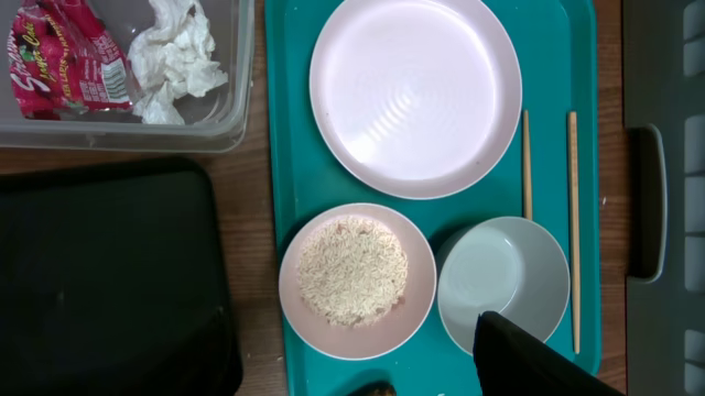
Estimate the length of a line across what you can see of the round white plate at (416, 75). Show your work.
Physical size ≈ 18.2 cm
Edge pixels: (312, 99), (520, 99)
Size in pixels = 520 - 312 = 208 px
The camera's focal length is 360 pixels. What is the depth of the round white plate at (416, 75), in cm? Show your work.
Distance from the camera = focal length * physical size / size in pixels = 360 * 18.2 / 208 = 31.5 cm
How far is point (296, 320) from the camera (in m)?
0.273
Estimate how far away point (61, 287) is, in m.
0.271
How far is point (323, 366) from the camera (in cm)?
31.3
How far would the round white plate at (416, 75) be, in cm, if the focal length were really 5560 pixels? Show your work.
Distance from the camera = focal length * physical size / size in pixels = 5560 * 18.2 / 208 = 486.5 cm
